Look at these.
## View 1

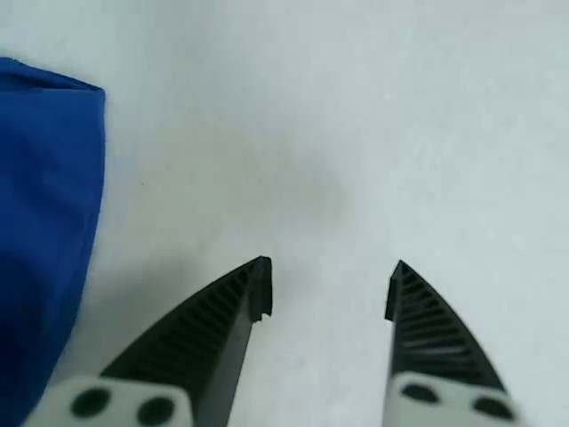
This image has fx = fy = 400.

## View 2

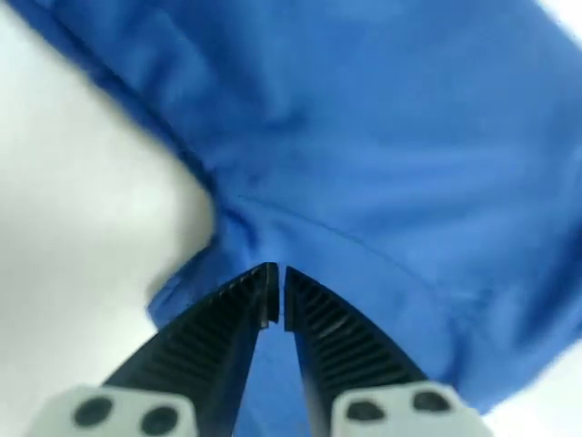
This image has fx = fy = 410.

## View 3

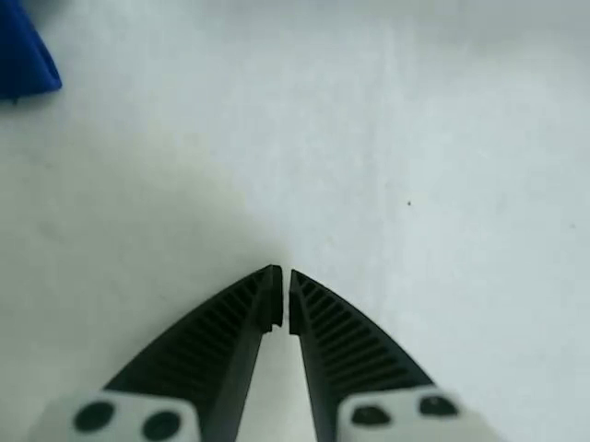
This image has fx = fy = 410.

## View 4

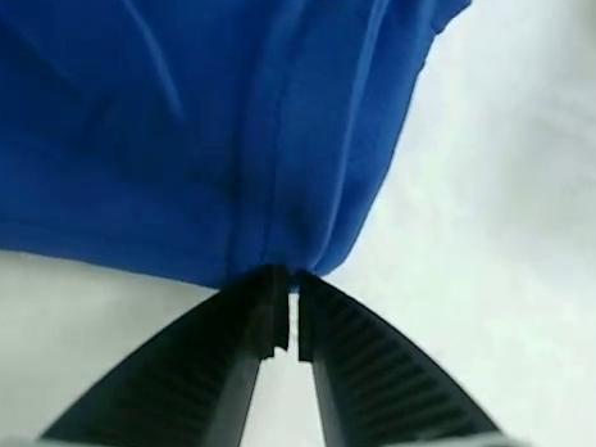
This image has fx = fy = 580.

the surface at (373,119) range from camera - 0.128m
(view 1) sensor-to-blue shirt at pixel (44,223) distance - 0.159m
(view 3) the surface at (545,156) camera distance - 0.138m
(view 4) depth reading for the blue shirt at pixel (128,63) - 0.125m
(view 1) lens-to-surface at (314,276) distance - 0.160m
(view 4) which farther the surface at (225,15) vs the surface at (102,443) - The surface at (225,15)
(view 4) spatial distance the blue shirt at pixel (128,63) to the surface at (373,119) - 0.055m
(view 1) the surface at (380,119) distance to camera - 0.167m
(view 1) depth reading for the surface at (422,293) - 0.110m
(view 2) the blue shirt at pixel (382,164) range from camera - 0.156m
